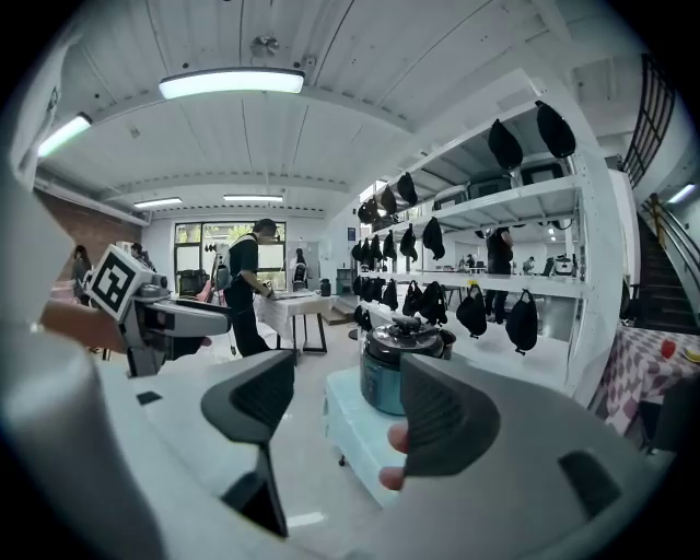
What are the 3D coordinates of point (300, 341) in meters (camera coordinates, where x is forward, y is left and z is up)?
(2.227, 0.685, -0.959)

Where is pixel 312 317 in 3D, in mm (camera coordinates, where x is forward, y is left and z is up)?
(3309, 738, -883)

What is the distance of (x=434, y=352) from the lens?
0.400 meters

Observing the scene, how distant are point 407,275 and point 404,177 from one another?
750 millimetres

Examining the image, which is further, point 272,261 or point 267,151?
point 272,261

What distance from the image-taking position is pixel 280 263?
4574 millimetres

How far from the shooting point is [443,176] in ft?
3.900

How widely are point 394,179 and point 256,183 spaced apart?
268.2 cm

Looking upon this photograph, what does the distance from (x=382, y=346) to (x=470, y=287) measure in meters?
0.670

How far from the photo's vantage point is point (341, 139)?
1947mm

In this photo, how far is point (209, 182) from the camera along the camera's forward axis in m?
2.316

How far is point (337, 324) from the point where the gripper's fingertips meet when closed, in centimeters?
315.2

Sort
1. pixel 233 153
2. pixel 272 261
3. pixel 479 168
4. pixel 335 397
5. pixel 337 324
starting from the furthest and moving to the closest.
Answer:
pixel 272 261
pixel 337 324
pixel 233 153
pixel 479 168
pixel 335 397

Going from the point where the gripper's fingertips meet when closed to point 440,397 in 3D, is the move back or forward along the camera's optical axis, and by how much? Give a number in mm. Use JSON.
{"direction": "back", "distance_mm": 51}

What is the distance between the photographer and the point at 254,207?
4174 millimetres

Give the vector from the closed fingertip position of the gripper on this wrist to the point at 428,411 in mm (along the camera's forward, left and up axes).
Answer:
(-46, -45, -11)

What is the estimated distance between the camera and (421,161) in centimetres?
102.3

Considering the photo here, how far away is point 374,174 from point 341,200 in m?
1.410

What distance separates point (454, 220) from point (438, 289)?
56.8 cm

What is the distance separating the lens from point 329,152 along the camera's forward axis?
2.243 m

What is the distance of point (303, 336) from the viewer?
2.399 metres

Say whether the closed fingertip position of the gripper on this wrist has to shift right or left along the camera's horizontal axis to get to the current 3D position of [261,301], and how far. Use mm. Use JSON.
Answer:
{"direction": "left", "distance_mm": 1055}

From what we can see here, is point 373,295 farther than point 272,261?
No

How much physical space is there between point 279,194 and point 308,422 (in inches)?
166.22

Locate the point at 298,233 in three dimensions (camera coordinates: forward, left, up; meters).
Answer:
(4.564, 1.435, 1.189)

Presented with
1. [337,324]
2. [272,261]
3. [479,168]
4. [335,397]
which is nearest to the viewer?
[335,397]

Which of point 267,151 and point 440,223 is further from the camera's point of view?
point 267,151
